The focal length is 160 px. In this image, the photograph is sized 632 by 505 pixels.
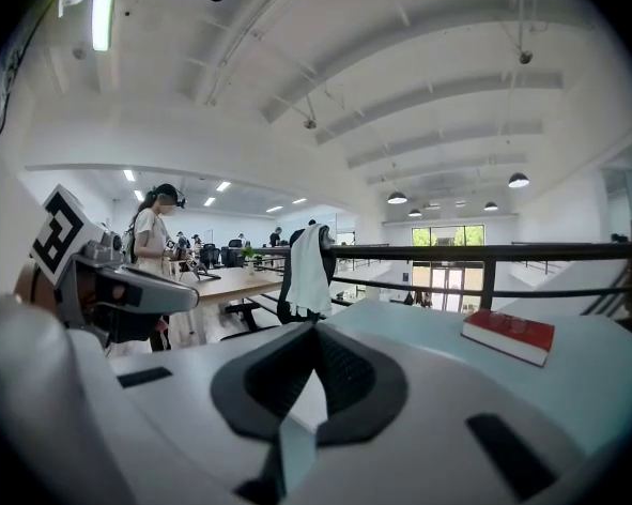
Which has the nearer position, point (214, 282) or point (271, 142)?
point (214, 282)

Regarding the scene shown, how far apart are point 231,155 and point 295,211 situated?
128.24 inches

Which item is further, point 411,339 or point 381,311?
point 381,311

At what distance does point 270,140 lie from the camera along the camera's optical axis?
9.522ft

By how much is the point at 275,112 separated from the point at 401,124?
281.9 cm

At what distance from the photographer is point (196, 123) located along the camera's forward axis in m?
1.864

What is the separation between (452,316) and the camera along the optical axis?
0.496m

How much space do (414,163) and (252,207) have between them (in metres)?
5.431

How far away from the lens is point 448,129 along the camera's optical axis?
2.645 meters

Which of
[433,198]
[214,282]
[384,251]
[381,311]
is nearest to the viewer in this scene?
[381,311]

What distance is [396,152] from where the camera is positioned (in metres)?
3.705

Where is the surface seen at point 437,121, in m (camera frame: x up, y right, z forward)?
(2.968, 2.771, 2.482)

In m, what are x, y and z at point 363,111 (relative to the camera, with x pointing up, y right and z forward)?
(2.984, 0.987, 2.674)

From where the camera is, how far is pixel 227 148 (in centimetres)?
232.7

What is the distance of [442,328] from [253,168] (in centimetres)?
335.4

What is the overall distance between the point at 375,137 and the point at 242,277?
4.288 metres

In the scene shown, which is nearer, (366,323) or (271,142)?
(366,323)

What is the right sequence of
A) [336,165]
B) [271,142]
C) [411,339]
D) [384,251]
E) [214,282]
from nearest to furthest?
[411,339] → [384,251] → [214,282] → [271,142] → [336,165]

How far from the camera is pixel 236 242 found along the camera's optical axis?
133.29 inches

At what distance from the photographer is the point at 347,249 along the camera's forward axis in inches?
41.84

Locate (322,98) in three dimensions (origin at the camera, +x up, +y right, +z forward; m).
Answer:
(2.812, 0.100, 2.267)

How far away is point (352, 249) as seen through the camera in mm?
1039

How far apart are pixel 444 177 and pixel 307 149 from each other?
468.0cm
